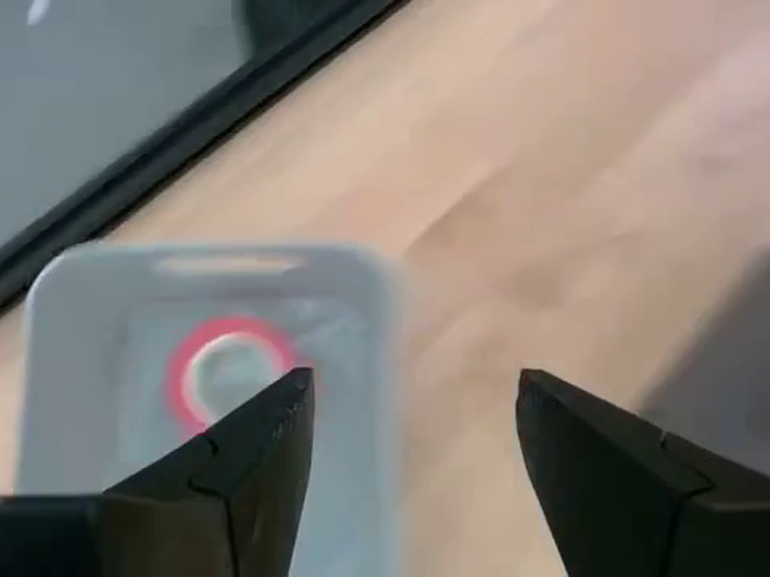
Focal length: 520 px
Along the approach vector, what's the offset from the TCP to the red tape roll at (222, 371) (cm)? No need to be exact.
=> 12 cm
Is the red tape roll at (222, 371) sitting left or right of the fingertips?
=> left
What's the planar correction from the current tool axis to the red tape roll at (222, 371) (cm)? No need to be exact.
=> left by 8 cm, down by 6 cm
